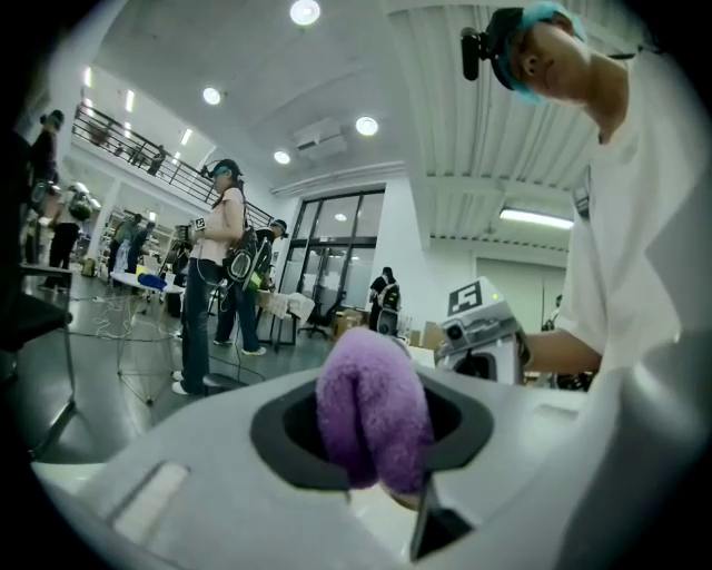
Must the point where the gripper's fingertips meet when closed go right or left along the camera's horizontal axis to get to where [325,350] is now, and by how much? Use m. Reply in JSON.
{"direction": "left", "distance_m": 0.651}

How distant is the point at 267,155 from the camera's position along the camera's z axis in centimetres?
458.7

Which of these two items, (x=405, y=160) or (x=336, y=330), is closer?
(x=405, y=160)

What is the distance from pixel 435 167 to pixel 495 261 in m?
2.653

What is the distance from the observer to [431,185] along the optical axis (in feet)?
6.469

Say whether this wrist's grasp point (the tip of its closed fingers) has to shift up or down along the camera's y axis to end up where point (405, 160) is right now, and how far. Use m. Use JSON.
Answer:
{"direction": "up", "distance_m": 1.359}

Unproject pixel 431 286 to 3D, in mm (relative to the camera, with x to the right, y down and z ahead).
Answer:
(1485, 121, 3594)

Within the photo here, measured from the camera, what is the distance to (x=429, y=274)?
11.986 feet

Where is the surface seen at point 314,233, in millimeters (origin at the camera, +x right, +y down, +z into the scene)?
(-1762, -1691, 5633)

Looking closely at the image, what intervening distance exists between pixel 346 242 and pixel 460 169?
3.674m

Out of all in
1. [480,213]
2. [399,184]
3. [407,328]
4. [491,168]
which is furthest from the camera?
[399,184]

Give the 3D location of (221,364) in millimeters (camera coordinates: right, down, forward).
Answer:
(-1349, 791, 1208)

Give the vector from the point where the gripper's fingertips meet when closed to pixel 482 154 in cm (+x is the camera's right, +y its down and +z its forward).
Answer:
(130.1, -147.0, 125.5)

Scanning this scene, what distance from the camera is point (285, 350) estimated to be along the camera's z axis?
2.148 meters

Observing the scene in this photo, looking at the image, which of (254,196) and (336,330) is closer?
(336,330)

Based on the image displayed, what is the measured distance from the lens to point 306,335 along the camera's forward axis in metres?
3.282

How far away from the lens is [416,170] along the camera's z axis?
1.674m

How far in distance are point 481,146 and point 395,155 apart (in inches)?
143.02

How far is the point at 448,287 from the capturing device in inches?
135.78

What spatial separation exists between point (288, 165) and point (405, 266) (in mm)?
5544

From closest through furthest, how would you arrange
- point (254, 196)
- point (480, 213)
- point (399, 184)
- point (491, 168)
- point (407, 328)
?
point (491, 168) < point (480, 213) < point (407, 328) < point (399, 184) < point (254, 196)

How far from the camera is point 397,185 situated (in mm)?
4348

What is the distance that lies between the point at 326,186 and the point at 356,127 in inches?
86.57

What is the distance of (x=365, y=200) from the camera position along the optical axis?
5117 millimetres

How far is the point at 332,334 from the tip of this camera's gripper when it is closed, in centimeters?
362.0

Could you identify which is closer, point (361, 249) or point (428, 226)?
point (428, 226)

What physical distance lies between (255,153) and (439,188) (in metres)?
6.234
